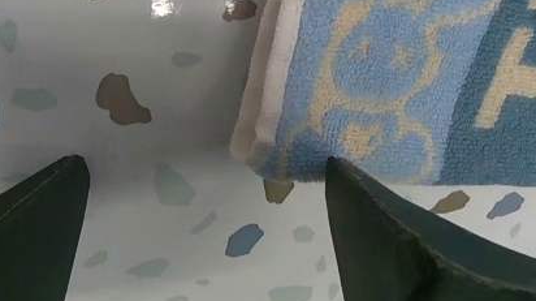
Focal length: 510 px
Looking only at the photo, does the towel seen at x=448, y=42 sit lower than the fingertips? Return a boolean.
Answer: False
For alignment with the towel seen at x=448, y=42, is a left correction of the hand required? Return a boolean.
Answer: False
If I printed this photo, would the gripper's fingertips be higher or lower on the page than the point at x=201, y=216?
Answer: Higher
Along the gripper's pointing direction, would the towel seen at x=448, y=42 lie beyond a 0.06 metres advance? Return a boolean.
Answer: False
